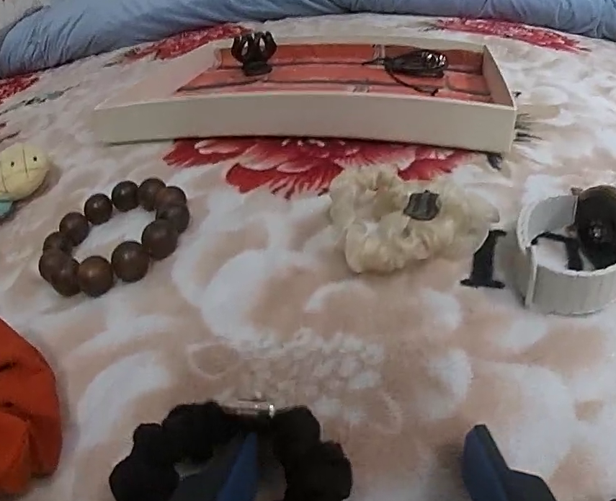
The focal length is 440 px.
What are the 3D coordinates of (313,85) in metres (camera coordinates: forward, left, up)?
(0.410, -0.002, 0.160)

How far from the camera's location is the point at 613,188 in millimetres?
174

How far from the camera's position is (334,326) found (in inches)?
6.43

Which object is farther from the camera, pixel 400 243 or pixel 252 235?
pixel 252 235

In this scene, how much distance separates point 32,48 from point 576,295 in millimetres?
1268

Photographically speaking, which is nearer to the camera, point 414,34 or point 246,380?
point 246,380

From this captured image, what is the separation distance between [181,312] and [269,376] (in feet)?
0.182

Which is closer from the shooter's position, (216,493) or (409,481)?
(216,493)

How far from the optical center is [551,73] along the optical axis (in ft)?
1.399

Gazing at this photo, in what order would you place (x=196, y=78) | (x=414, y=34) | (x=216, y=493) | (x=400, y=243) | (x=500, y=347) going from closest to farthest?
(x=216, y=493) → (x=500, y=347) → (x=400, y=243) → (x=196, y=78) → (x=414, y=34)

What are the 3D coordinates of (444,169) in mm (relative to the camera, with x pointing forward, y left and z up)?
(266, -83, 52)

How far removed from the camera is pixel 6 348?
0.138m

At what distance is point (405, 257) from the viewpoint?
0.598 ft

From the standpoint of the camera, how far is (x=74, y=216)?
24.5 centimetres

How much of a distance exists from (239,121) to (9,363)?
0.760 feet

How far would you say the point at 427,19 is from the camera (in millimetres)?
755

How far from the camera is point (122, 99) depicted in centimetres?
37.3

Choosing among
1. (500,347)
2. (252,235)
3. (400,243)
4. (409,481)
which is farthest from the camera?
(252,235)

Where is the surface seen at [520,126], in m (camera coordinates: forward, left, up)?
(0.321, -0.167, 0.106)

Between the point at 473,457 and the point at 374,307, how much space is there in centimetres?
8.1

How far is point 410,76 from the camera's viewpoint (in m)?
0.423

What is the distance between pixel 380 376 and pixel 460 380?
0.087 feet

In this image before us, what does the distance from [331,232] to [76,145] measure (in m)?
0.301
